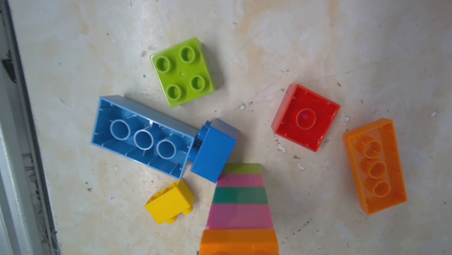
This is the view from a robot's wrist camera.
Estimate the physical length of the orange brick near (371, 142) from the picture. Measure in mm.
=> 66 mm
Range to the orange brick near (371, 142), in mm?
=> 152 mm
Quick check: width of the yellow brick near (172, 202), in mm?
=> 22 mm
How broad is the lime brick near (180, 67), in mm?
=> 32 mm
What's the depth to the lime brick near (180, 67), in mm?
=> 130 mm
